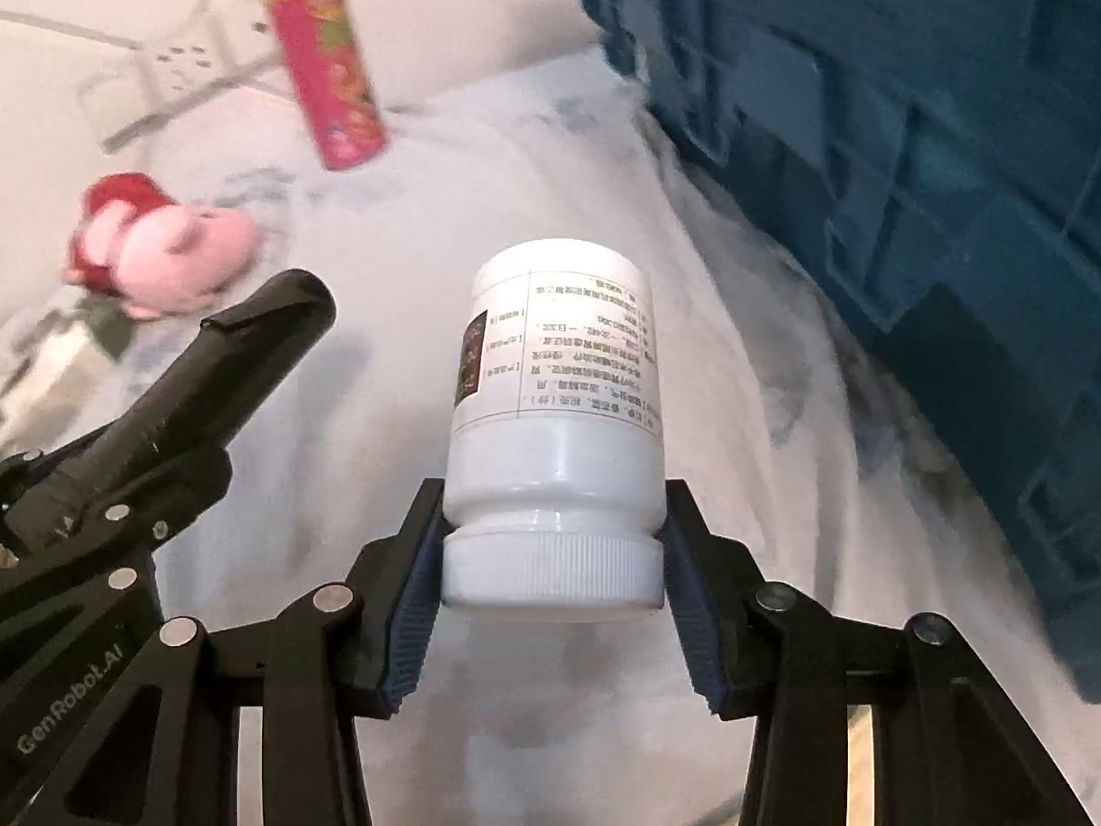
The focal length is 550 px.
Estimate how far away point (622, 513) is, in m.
0.095
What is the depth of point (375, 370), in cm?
29.1
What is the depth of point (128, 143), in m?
0.408
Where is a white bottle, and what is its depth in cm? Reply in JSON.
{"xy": [554, 482], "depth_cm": 9.2}
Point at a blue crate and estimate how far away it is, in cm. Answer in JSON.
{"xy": [950, 9], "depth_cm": 9.1}
